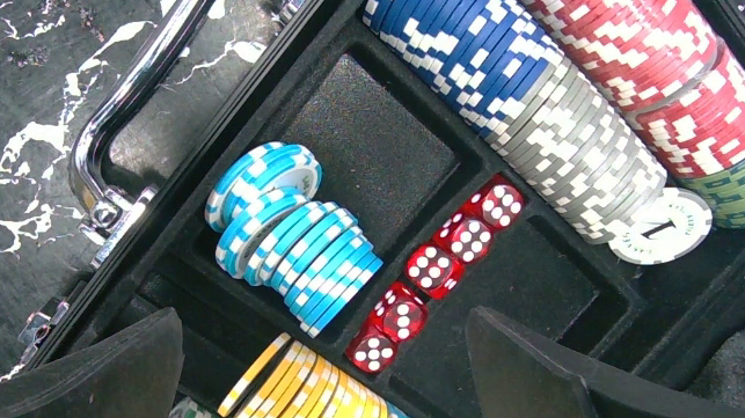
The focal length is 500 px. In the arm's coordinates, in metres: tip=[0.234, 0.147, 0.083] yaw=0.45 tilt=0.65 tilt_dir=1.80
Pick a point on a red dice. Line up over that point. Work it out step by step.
Red dice: at (435, 270)
Spot straight below the gripper: (313, 289)
Error right in the picture ~ 0.050 m
Error up in the picture ~ 0.000 m
Picture right, in the arm's axes = (cos(yaw), sin(yaw)) = (cos(0.45), sin(0.45)) = (0.900, 0.435)
Picture up, in the arm's axes = (-sin(yaw), cos(yaw)) = (-0.435, 0.900)
Move = error right * picture right + error up * picture up = 0.050 * (0.900, 0.435) + 0.000 * (-0.435, 0.900) = (0.045, 0.022) m
New position = tip + move = (0.234, 0.147) + (0.045, 0.022) = (0.279, 0.169) m
Distance to move = sqrt(0.045**2 + 0.022**2) = 0.050 m
Already lined up (within 0.02 m)? 0.050 >= 0.02, so no
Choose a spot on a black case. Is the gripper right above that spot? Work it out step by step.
Black case: at (333, 96)
Spot straight below the gripper: (313, 289)
Error right in the picture ~ 0.013 m
Error up in the picture ~ 0.066 m
Picture right, in the arm's axes = (cos(yaw), sin(yaw)) = (cos(0.45), sin(0.45)) = (0.900, 0.435)
Picture up, in the arm's axes = (-sin(yaw), cos(yaw)) = (-0.435, 0.900)
Move = error right * picture right + error up * picture up = 0.013 * (0.900, 0.435) + 0.066 * (-0.435, 0.900) = (-0.017, 0.065) m
New position = tip + move = (0.234, 0.147) + (-0.017, 0.065) = (0.217, 0.212) m
Distance to move = sqrt((-0.017)**2 + 0.065**2) = 0.067 m
Lined up (within 0.02 m)? 0.067 >= 0.02, so no
